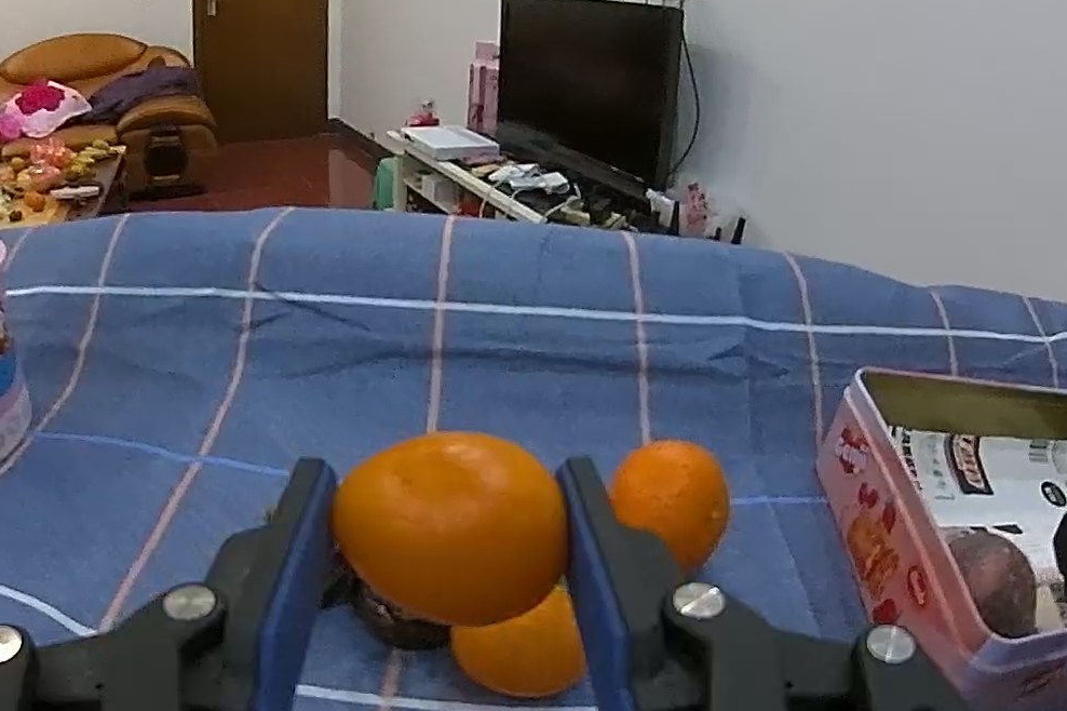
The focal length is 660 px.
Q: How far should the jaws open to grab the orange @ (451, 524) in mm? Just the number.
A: 38
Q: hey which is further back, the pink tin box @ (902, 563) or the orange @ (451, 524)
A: pink tin box
